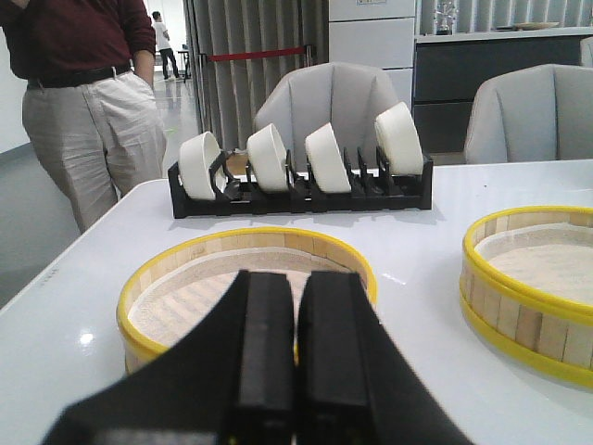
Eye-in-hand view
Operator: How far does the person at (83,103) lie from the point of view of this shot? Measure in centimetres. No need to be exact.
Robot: Close to 135 centimetres.
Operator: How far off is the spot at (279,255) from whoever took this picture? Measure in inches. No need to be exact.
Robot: The camera is 20 inches from the spot at (279,255).
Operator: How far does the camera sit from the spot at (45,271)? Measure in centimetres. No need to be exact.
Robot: Depth: 57 centimetres.
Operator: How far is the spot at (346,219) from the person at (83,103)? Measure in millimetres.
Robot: Around 1023 millimetres, point to point.
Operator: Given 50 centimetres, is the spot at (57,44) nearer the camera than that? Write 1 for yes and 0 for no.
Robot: 0
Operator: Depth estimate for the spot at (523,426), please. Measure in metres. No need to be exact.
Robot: 0.31 metres or so.
